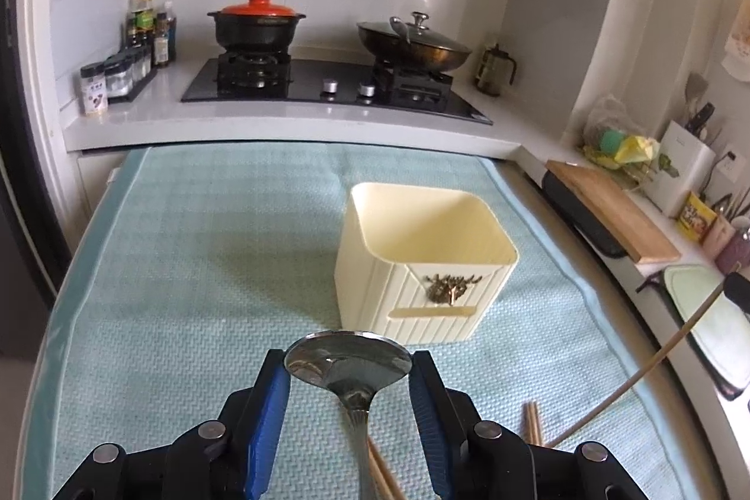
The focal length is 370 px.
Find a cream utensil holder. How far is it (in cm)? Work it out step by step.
Position in the image: (404, 247)
Edges: (412, 343), (439, 188)
Size in the image = sqrt((439 - 412)**2 + (343 - 188)**2) = 157 px
True size ~ 17.8 cm
Distance = focal length * true size / size in the image = 370 * 17.8 / 157 = 41.9 cm
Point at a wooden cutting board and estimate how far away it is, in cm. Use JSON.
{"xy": [644, 242], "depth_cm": 51.8}
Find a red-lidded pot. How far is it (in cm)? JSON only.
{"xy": [259, 26], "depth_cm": 69.5}
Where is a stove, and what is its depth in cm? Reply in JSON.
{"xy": [233, 76], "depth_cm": 76.1}
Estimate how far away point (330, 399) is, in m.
0.335
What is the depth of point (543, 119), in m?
0.946
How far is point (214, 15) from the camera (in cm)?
68.7
